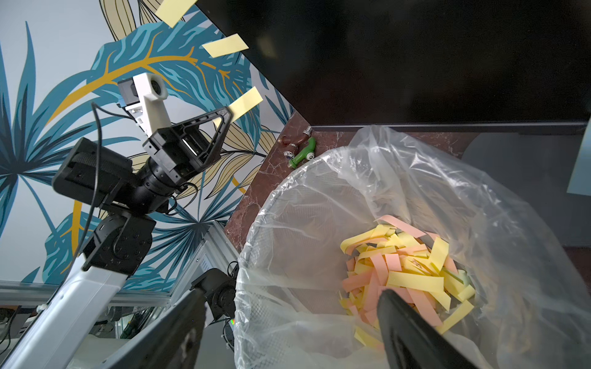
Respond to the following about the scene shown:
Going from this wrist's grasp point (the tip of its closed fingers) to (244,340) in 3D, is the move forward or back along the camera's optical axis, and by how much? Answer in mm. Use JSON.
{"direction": "forward", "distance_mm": 96}

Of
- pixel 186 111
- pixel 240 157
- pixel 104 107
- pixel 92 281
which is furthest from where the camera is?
pixel 240 157

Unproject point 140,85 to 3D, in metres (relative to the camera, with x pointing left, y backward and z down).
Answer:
(0.195, -0.269, -0.116)

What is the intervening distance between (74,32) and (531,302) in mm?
690

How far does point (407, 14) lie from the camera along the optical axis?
0.151 meters

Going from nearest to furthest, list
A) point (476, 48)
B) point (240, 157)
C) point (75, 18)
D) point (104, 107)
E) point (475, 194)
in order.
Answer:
1. point (475, 194)
2. point (476, 48)
3. point (75, 18)
4. point (104, 107)
5. point (240, 157)

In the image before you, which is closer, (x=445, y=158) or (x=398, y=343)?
(x=398, y=343)

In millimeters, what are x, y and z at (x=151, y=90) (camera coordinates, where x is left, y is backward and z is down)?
(182, -271, -110)

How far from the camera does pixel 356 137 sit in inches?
7.79

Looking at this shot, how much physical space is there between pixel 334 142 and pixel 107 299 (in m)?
0.527

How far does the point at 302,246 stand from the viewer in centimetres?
28.2

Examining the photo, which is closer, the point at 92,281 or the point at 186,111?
the point at 92,281

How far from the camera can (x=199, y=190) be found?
671 millimetres

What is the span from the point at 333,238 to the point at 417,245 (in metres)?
0.126

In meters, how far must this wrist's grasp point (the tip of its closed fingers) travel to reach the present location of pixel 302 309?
0.185

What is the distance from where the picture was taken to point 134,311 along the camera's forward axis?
0.691 m

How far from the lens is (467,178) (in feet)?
0.447

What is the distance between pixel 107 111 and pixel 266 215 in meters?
0.482

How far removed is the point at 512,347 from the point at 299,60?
27.2cm

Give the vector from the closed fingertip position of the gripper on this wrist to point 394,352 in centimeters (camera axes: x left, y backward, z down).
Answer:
(-4.1, 1.2, 1.3)

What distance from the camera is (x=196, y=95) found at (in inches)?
22.41

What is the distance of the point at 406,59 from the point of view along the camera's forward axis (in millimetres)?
185

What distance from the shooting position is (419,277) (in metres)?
0.301

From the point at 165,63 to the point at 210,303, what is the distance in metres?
0.517

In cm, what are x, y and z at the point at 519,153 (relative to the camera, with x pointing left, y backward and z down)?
(-35.9, -32.4, -4.1)

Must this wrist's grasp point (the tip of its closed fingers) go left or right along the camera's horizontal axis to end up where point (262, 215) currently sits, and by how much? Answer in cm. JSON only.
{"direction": "left", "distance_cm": 3.3}

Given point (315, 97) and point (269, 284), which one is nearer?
point (269, 284)
